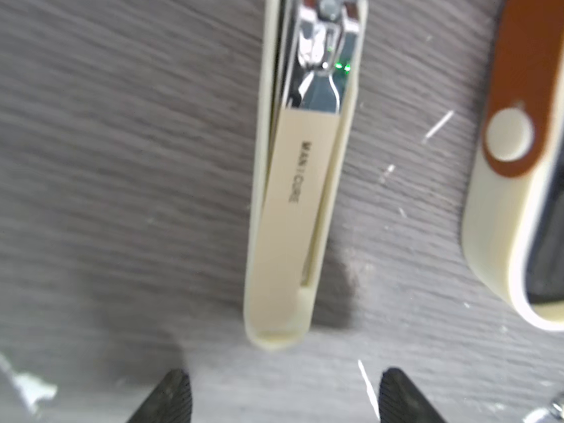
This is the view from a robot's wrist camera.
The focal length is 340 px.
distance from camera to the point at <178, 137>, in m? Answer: 0.074 m, roughly.
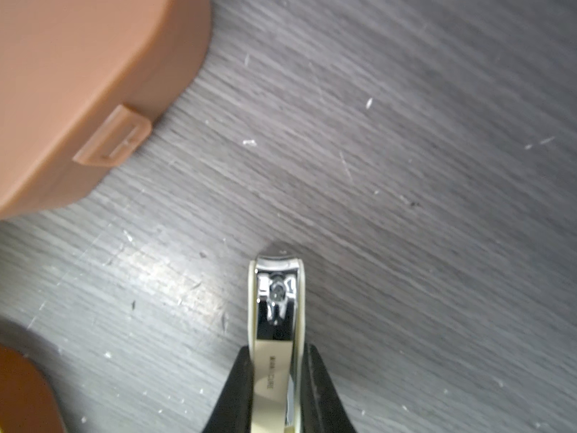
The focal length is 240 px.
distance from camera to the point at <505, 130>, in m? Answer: 0.082 m, roughly.
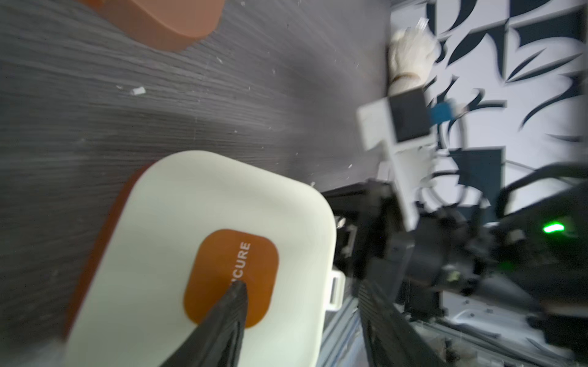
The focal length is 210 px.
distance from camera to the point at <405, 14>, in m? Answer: 0.692 m, roughly.
